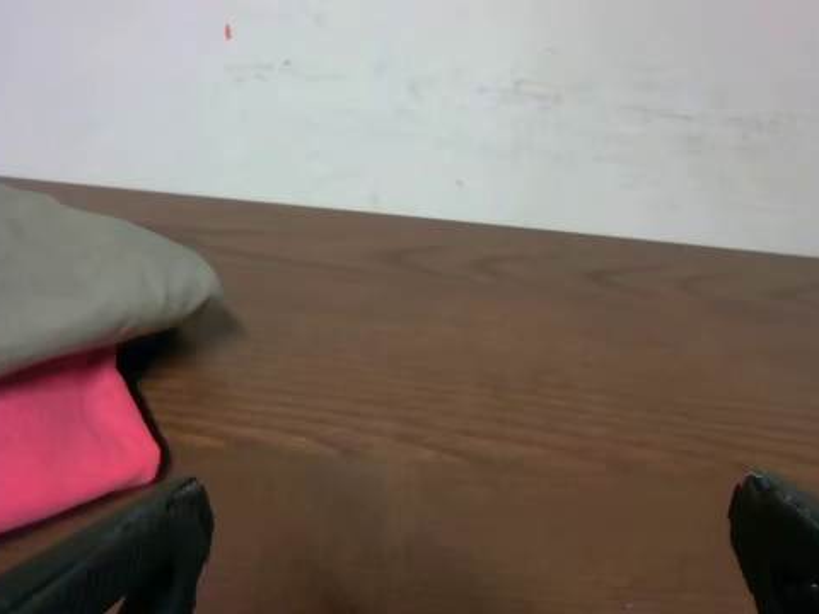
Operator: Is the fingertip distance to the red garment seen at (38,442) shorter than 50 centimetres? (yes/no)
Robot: Yes.
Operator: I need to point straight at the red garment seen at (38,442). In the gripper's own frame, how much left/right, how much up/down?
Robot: Left: 20.1 centimetres, then down: 9.5 centimetres.
